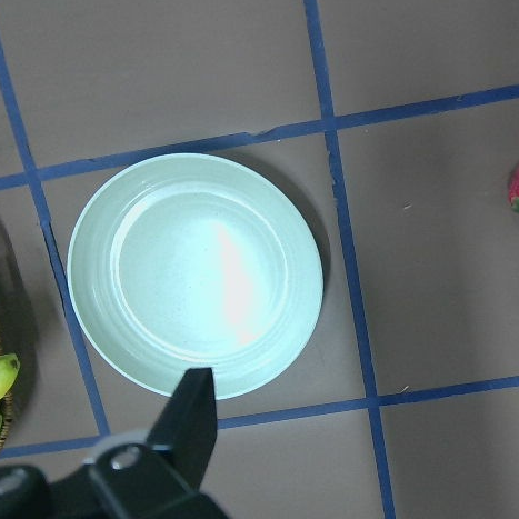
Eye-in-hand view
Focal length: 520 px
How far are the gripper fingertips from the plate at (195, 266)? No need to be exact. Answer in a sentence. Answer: The plate at (195, 266) lies roughly 0.29 m from the fingertips.
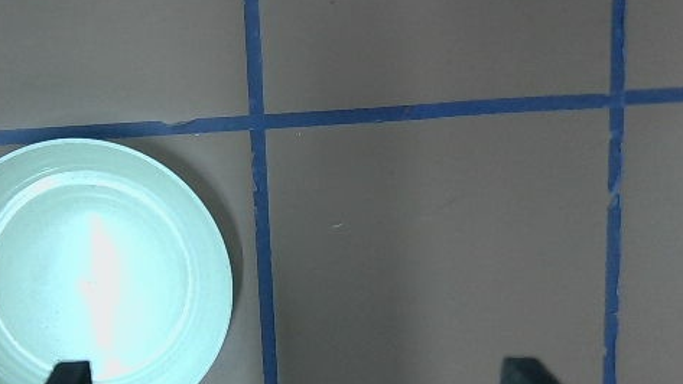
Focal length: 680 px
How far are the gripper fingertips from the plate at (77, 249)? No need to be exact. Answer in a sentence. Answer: The plate at (77, 249) lies roughly 0.33 m from the fingertips.
